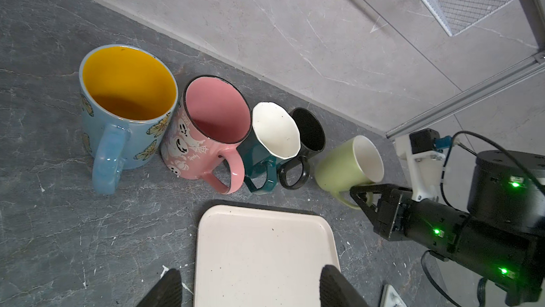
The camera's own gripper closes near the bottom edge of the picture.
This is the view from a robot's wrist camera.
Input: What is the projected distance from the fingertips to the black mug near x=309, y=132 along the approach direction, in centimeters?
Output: Something like 32 cm.
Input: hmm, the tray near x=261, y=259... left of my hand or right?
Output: Right, judging by the image.
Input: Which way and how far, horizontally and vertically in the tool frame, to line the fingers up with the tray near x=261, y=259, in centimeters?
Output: Move 2 cm right and 19 cm down.
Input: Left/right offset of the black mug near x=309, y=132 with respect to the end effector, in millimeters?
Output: 110 mm right, approximately.
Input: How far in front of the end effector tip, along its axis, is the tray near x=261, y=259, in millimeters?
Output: I'd say 173 mm.
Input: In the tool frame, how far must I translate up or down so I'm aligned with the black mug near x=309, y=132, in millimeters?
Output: Shift 59 mm down.
